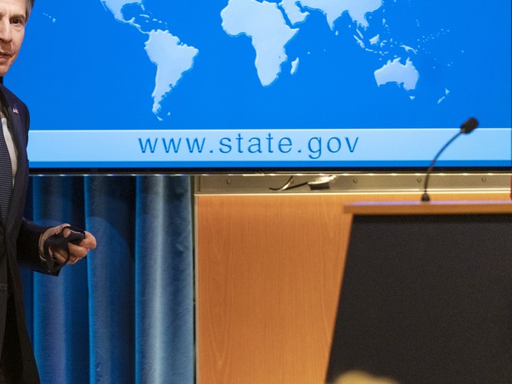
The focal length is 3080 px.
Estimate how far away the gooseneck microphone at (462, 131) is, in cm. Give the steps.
Edges: (475, 117), (421, 200)
True span across the line of sight ≈ 20.5 cm
Span in the image = √((475 − 421)² + (200 − 117)²) = 99 px
Depth = focal length × true span / span in the image = 3080 × 20.5 / 99 = 637.8 cm
